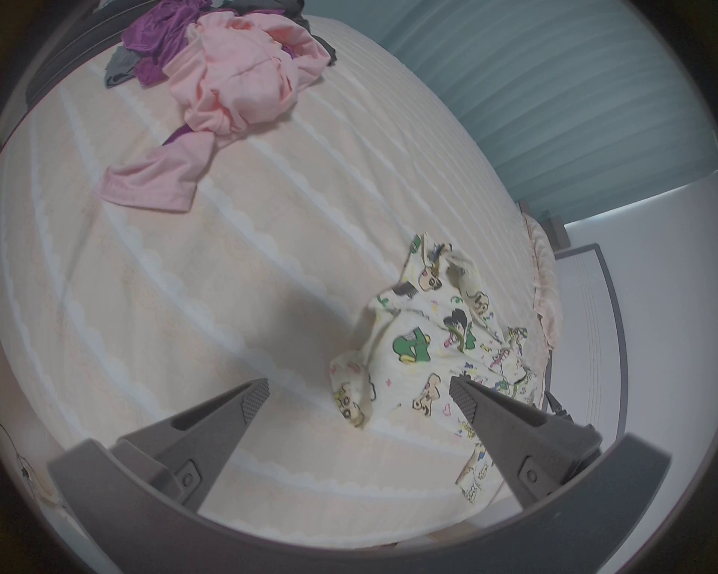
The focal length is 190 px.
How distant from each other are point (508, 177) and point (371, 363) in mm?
1591

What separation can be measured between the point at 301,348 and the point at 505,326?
1.554 ft

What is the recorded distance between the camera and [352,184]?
0.727 ft

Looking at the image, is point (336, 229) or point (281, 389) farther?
point (336, 229)

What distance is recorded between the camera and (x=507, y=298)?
43.1 centimetres

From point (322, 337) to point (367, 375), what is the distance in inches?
2.07

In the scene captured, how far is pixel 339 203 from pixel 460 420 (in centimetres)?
35.1

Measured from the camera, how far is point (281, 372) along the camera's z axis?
5.43 inches

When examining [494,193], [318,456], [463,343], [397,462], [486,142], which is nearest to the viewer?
[318,456]

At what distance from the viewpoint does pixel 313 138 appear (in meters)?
0.205

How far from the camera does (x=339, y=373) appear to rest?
6.42 inches

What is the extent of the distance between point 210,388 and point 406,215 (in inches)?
11.50

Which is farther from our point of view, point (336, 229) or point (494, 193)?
point (494, 193)

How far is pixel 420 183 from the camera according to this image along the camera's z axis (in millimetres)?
307

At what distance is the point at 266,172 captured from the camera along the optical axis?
0.165 meters

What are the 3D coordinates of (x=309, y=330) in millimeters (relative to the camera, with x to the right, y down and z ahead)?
(-40, 37, 158)

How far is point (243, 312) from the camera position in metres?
0.133

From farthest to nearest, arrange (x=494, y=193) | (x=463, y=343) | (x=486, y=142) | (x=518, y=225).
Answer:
1. (x=486, y=142)
2. (x=518, y=225)
3. (x=494, y=193)
4. (x=463, y=343)

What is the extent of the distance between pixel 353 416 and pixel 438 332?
5.02 inches

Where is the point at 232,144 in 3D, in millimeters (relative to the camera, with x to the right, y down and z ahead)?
(-128, -147, 149)

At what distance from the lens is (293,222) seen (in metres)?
0.172

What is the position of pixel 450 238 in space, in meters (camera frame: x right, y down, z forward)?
(0.165, -0.086, 0.318)

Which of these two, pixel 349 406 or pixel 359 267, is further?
pixel 359 267
